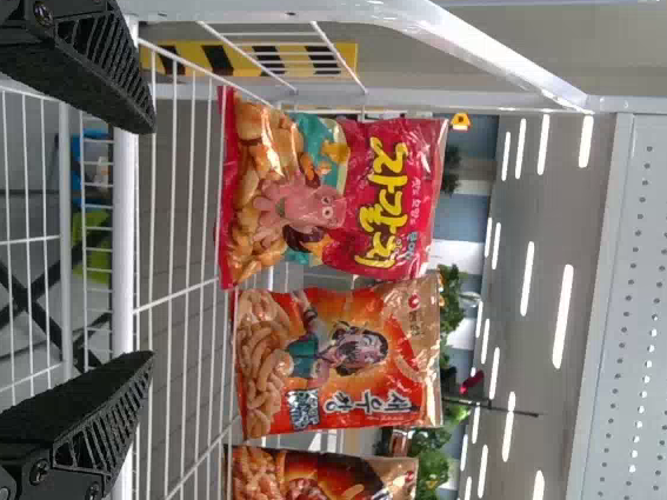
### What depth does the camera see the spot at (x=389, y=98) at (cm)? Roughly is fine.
47 centimetres.

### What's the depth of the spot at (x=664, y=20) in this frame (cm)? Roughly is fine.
126 centimetres.

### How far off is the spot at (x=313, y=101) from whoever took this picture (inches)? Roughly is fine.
19 inches.

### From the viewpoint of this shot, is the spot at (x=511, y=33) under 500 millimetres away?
No.

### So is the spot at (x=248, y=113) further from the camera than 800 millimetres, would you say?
No.

